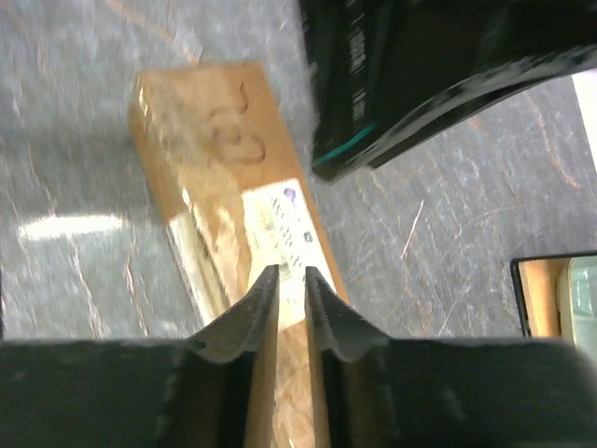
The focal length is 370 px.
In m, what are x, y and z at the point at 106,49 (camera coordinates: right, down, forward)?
(-0.129, -0.119, 0.246)

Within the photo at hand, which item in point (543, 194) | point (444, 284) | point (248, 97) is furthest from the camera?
point (543, 194)

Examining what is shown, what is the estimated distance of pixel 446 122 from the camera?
0.145m

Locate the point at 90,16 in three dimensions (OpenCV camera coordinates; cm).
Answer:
(-14.0, -14.1, 24.5)

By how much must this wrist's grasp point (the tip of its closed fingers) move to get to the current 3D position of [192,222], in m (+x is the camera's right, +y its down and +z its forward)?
(-0.050, -0.022, 0.032)

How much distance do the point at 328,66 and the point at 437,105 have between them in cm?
4.4

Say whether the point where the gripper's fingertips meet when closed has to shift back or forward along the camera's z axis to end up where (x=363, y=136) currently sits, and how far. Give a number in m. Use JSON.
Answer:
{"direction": "back", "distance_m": 0.019}

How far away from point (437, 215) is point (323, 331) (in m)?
0.314

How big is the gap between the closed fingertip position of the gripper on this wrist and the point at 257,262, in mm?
46

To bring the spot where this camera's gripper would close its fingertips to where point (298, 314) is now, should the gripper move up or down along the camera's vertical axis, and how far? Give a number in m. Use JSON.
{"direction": "down", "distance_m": 0.027}

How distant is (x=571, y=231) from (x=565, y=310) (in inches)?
5.91

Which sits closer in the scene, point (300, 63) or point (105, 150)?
point (105, 150)

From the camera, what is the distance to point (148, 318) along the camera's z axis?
22.9cm

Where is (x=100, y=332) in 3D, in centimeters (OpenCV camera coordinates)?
(-11.7, 6.4, 21.5)

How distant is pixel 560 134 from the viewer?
508 mm

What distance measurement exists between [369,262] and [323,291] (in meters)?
0.209

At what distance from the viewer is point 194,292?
217 mm

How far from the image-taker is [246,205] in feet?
0.635

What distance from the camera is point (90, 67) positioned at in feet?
0.783

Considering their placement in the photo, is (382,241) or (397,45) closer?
(397,45)

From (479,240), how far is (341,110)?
317 millimetres

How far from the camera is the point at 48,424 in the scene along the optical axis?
3.0cm

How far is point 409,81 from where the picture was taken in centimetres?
10.7

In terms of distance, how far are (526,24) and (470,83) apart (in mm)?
17

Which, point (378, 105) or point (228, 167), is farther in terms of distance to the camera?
point (228, 167)

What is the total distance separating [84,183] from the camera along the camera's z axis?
225 mm

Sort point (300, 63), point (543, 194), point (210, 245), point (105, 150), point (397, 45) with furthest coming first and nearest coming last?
point (543, 194), point (300, 63), point (105, 150), point (210, 245), point (397, 45)
